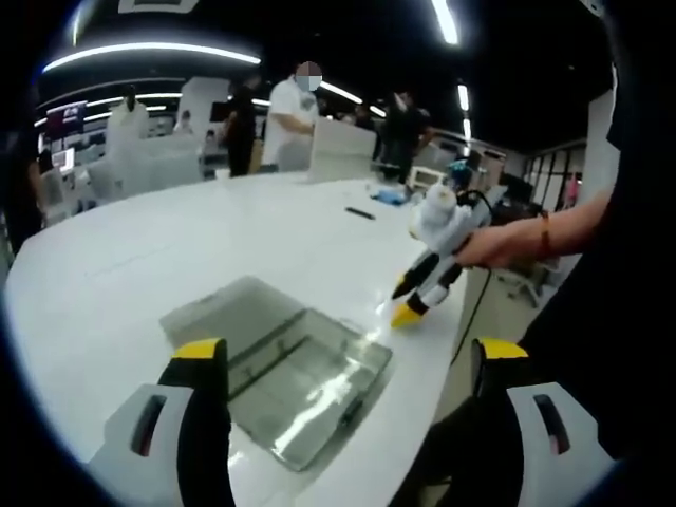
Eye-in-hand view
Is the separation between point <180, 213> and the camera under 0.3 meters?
no

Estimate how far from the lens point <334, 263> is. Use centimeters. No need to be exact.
roughly 46 centimeters

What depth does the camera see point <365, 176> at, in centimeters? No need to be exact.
roughly 166 centimeters

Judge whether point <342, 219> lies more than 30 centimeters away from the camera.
yes

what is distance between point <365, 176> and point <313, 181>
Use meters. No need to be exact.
roughly 0.62 meters

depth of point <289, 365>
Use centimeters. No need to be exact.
roughly 23 centimeters

